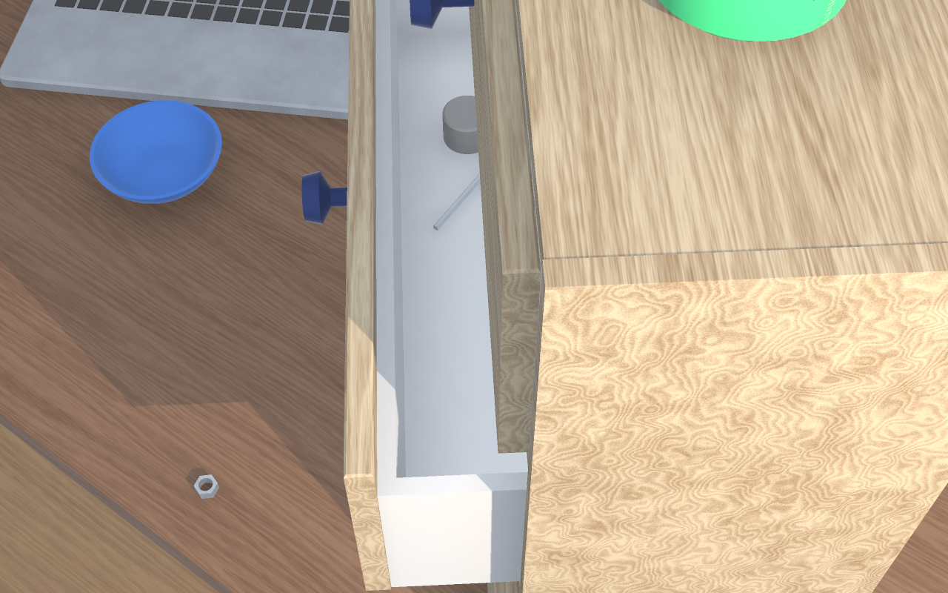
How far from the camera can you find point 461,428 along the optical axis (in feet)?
2.122

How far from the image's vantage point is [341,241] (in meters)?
0.902

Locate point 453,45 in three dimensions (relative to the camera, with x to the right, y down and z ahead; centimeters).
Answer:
(-1.3, -16.1, 80.5)

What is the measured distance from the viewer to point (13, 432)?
841 millimetres

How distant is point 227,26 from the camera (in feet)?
3.315

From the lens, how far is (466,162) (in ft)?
2.456

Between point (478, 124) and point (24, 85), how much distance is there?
0.564 metres

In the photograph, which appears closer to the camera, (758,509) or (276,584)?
(758,509)

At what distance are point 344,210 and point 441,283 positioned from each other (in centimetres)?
23.9

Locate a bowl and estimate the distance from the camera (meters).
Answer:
(156, 151), 0.945 meters

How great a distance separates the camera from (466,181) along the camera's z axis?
2.429 ft

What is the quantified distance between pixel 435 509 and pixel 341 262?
384 mm

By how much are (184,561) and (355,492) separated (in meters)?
0.312

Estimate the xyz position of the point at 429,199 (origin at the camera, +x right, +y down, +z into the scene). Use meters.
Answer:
(-0.026, -0.057, 0.733)

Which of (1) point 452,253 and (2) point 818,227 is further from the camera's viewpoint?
(1) point 452,253

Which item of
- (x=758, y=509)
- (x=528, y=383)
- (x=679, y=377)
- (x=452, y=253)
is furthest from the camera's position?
(x=452, y=253)

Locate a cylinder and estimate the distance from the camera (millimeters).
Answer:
(461, 125), 736 millimeters

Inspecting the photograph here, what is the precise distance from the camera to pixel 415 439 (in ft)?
2.109

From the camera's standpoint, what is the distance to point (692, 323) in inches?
15.35
